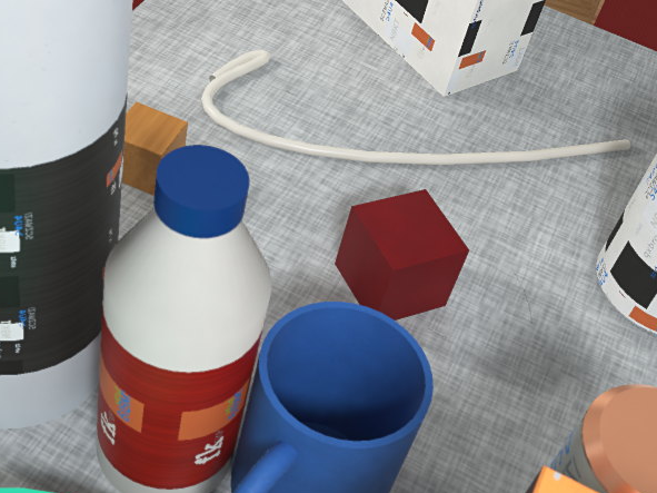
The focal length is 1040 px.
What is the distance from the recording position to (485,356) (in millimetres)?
520

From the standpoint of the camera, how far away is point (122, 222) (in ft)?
1.75

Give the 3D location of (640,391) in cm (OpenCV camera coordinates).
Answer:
(10.3, 4.8, 34.7)

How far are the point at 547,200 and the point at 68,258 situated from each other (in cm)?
32.0

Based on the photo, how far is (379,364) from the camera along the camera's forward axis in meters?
0.42

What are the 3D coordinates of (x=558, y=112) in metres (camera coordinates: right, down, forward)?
(0.146, -0.085, 0.665)

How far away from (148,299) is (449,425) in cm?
19.5

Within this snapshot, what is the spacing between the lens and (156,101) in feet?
1.97

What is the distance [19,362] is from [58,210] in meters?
0.08

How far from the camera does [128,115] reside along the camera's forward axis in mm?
543

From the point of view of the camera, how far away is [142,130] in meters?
0.54

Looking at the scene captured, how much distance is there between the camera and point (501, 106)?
65.9 centimetres

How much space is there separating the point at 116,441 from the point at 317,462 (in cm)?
8.6

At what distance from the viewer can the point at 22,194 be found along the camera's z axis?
0.34 m

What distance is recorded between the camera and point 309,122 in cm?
61.4

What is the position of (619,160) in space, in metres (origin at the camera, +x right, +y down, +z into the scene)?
(0.179, -0.053, 0.644)
